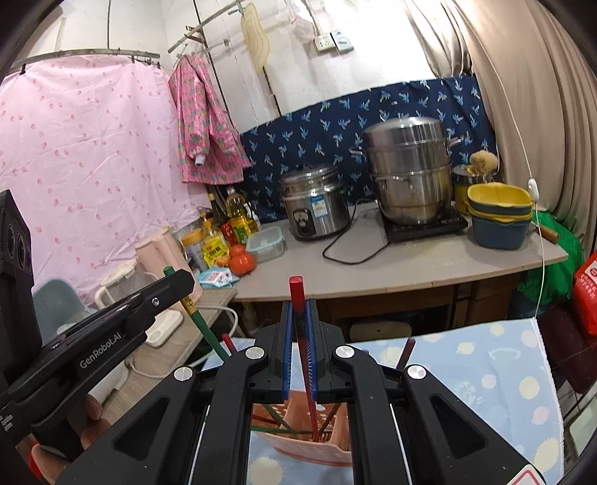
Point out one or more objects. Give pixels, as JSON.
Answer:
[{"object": "blue patterned cloth", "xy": [485, 373]}, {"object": "red chopstick", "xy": [308, 373]}]

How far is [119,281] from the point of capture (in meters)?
0.471

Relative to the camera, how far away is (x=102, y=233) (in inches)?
23.04

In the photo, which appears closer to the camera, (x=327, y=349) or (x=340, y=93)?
(x=327, y=349)

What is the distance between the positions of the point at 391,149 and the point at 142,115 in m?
1.053

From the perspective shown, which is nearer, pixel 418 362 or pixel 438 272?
pixel 418 362

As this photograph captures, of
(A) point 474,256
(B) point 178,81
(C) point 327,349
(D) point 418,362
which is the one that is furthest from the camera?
(B) point 178,81

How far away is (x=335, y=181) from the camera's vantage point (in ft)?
2.691

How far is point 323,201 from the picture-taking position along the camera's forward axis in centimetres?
80.0

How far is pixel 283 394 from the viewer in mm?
63

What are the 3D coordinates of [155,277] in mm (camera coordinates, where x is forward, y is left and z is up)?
(584, 429, -79)

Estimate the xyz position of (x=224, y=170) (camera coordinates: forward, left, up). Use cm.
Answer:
(105.5, 37.8, 40.0)

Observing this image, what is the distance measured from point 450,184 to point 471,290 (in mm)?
353

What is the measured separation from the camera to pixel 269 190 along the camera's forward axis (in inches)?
45.70

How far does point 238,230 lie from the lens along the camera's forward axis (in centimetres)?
98.4

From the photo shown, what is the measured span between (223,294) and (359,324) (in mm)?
634

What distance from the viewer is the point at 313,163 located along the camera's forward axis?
101.3cm

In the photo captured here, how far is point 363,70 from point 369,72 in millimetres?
31
